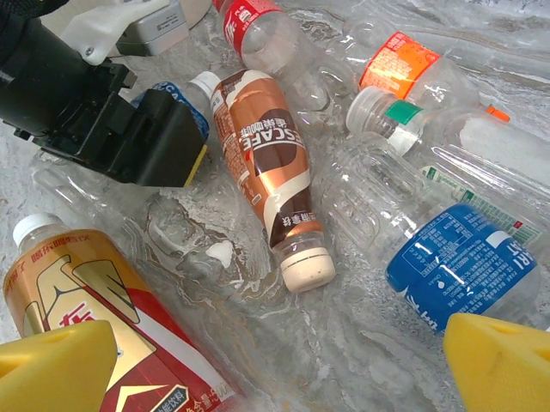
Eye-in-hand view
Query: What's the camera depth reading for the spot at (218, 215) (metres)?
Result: roughly 0.262m
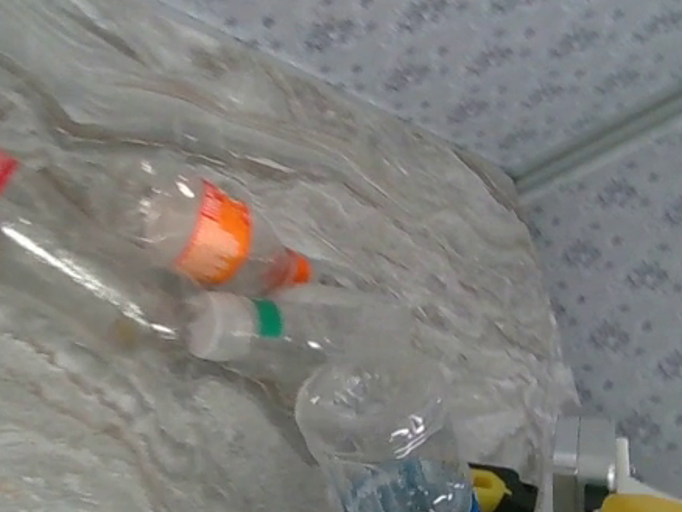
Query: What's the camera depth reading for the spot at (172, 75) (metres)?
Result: roughly 0.456m
